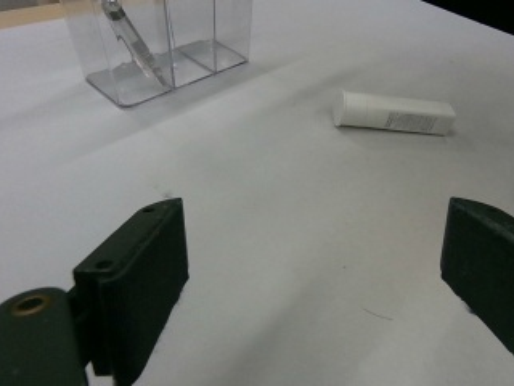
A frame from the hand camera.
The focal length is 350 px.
What's the z-distance of the short white cap-like tube seen at column 363, row 110 from the camera? Answer: About 24.9 cm.
is the short white cap-like tube seen at column 363, row 110 over 5 cm wide Answer: No.
Measure the short white cap-like tube seen at column 363, row 110 for me, longest side. Answer: About 8.9 cm.
